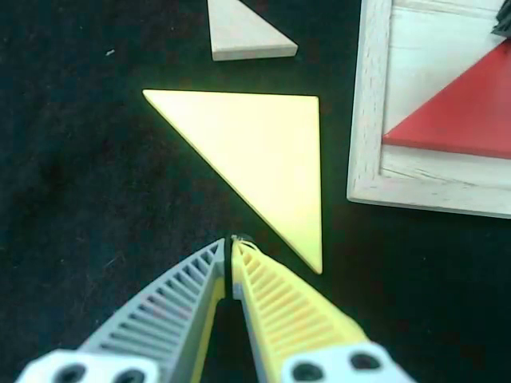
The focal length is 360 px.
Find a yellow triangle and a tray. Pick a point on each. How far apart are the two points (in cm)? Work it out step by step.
Yellow triangle: pixel (263, 159), depth ~ 14.1 cm
Tray: pixel (366, 159), depth ~ 14.0 cm
Gap across the image ~ 4.0 cm
Depth gap = 14.1 - 14.0 = 0.1 cm
Total distance = sqrt(gap across the image**2 + depth gap**2) = sqrt(4.0**2 + 0.1**2) = 4.0 cm
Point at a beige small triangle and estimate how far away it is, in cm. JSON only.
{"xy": [243, 36], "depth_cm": 14.7}
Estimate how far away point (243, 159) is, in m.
0.141
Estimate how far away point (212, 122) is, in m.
0.143
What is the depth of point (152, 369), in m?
0.069
